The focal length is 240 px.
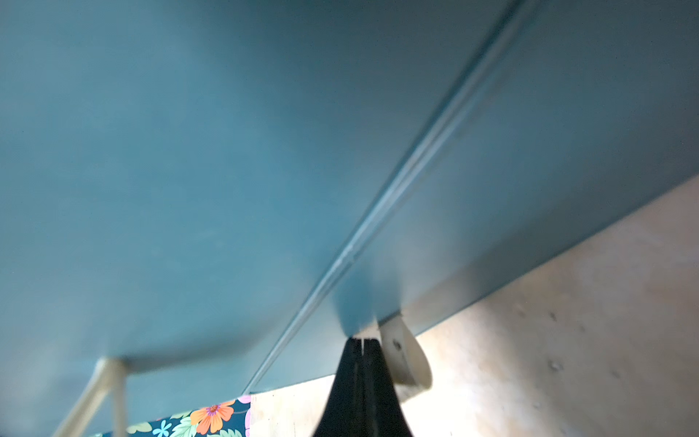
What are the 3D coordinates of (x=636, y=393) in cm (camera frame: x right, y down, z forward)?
(7.3, 4.5, 6.5)

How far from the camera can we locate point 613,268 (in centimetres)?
7.0

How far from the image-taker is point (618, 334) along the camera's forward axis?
0.07m

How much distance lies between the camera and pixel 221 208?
0.115 feet

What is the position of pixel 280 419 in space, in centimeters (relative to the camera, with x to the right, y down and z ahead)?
(-10.3, 24.9, 31.5)

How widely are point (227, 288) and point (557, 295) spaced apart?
97mm

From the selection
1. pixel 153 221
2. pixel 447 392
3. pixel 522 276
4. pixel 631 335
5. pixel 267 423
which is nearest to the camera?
pixel 153 221

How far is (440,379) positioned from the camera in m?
0.12

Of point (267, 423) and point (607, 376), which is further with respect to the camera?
point (267, 423)

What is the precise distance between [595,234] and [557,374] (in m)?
0.04

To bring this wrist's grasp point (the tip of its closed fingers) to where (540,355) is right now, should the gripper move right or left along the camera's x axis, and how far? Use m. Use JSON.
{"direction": "right", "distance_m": 0.061}

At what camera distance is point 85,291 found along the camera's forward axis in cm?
3.9

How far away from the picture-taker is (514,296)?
0.09 metres

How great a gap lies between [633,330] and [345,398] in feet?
0.26

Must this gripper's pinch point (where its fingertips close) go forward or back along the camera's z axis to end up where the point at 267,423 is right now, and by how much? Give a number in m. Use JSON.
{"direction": "forward", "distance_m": 0.277}

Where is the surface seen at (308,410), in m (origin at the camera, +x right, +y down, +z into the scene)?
(-0.051, 0.182, 0.241)

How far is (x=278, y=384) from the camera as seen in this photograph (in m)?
0.13

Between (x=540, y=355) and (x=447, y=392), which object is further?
(x=447, y=392)

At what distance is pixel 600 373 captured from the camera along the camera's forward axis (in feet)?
0.23

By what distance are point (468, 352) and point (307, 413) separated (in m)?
0.21

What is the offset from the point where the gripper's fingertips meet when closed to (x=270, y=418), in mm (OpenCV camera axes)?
(-133, 231, 264)

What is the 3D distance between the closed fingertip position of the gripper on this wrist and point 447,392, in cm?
5.1

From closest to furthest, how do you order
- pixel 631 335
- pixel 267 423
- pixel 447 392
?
pixel 631 335
pixel 447 392
pixel 267 423

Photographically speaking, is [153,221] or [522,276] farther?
[522,276]

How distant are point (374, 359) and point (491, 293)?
0.176 feet

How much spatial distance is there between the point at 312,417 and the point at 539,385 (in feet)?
0.73

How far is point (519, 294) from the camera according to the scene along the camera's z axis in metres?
0.09
